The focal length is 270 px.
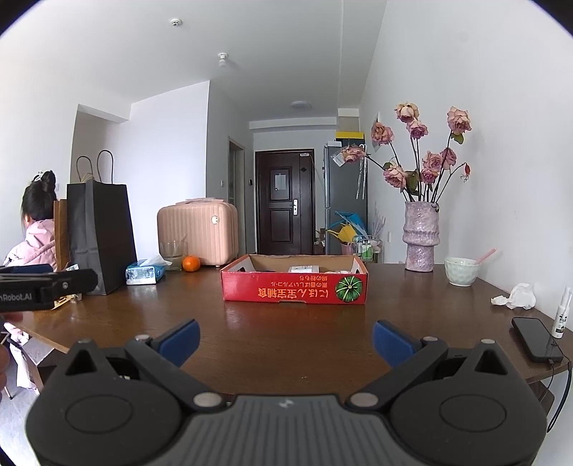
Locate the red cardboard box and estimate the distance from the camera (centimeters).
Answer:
[294,289], 57.0 centimeters

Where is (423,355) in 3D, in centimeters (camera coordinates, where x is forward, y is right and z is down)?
(7.4, 4.3, 3.1)

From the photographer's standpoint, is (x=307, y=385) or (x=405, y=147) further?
(x=405, y=147)

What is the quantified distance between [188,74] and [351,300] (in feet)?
11.004

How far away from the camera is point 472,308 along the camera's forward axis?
19.29 inches

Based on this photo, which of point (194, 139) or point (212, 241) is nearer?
point (212, 241)

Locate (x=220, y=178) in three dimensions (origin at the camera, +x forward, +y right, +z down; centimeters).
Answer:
(349.7, -94.6, -111.6)

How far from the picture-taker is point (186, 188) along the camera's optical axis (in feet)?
10.029

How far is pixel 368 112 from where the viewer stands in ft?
9.164

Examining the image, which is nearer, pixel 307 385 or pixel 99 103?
pixel 307 385

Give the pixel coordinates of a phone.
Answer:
(536, 339)

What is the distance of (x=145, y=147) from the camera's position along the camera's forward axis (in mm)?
3025

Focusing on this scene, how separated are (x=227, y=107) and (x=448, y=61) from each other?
3.521m

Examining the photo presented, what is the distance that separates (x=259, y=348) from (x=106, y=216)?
60.2 centimetres

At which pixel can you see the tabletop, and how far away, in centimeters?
(287,333), 43.8 centimeters

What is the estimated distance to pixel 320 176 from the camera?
4.949m

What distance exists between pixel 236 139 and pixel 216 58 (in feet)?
5.933

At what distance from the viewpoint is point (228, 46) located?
2.036 m

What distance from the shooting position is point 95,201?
575mm

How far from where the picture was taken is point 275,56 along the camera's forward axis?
2309 mm
